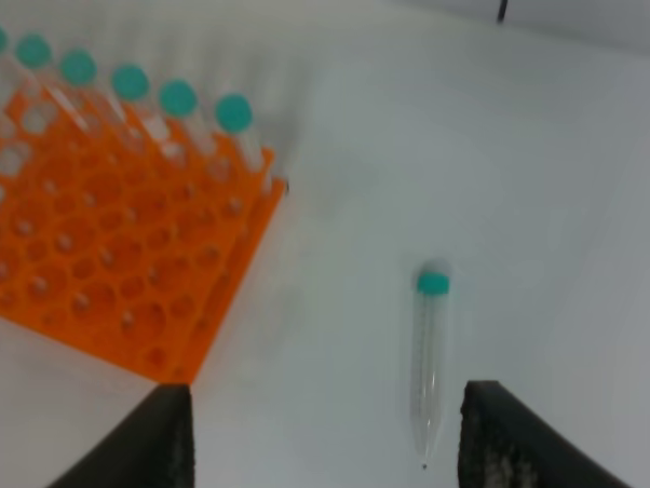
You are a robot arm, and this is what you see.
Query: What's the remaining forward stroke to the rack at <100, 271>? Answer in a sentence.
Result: The axial distance from the jaws to the rack at <100, 271> is 27.7 centimeters.
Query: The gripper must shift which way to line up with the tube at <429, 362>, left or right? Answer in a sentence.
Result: From the hand's current position, the tube at <429, 362> is to the right.
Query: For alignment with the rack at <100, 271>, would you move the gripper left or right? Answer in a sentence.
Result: The rack at <100, 271> lies to the gripper's left.
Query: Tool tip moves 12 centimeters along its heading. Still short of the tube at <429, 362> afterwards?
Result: Yes.
